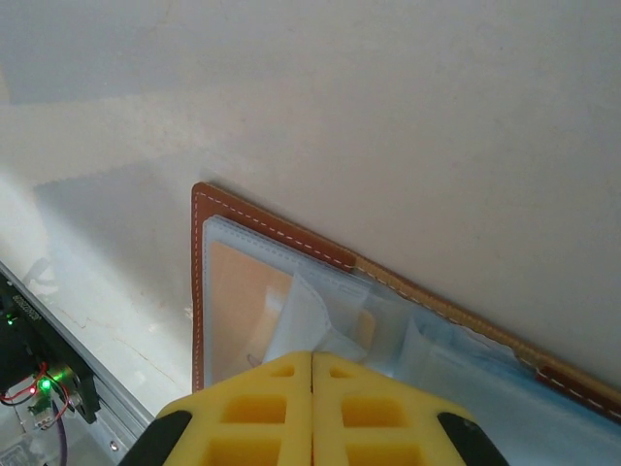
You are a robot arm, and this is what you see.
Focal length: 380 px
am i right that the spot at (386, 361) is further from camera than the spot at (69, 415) no
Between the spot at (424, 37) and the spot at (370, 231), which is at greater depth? the spot at (370, 231)
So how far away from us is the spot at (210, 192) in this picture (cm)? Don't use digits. twelve centimetres
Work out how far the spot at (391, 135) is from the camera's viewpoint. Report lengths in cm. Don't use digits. eight centimetres
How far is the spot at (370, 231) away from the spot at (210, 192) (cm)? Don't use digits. five centimetres
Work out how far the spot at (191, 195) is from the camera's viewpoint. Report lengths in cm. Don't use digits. thirteen centimetres
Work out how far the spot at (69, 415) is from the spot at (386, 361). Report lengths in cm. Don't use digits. forty centimetres
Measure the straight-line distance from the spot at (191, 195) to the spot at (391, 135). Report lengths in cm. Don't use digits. eight centimetres
